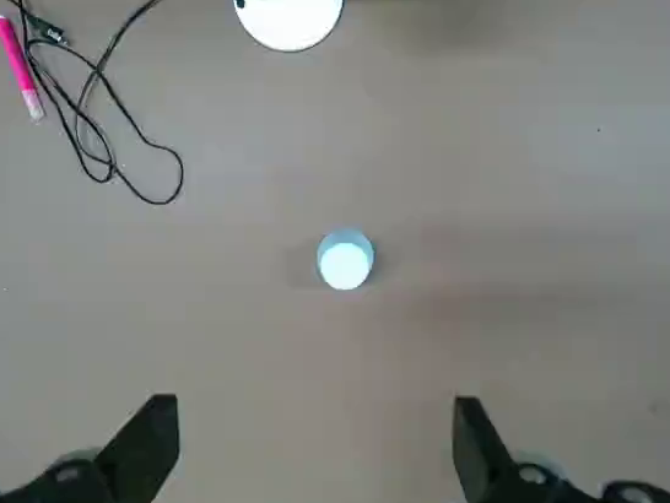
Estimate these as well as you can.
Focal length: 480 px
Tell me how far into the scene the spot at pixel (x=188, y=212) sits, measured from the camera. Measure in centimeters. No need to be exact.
64
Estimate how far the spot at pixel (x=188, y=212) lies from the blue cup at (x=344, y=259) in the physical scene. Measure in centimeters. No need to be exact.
23
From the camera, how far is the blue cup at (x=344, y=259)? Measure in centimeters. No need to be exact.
56
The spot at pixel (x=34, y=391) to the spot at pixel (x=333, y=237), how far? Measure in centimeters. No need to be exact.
49
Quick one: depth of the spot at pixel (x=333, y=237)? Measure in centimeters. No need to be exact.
62
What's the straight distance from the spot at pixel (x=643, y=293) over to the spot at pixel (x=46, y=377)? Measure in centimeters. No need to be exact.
84
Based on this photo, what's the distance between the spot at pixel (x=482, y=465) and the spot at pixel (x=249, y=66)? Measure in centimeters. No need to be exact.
60
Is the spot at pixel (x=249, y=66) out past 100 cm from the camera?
no
